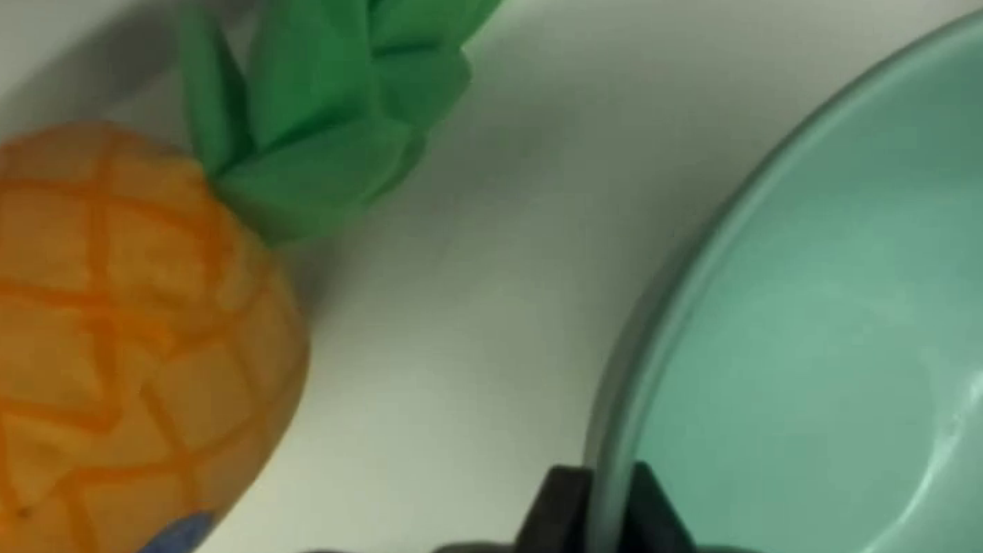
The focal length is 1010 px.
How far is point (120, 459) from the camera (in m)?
0.17
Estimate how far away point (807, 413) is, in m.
0.19
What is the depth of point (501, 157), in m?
0.23
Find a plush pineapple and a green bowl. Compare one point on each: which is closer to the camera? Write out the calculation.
Plush pineapple: at (53, 377), depth: about 16.2 cm
Green bowl: at (942, 384), depth: about 19.7 cm
Comparison: 16.2 < 19.7
Closer to the camera: plush pineapple
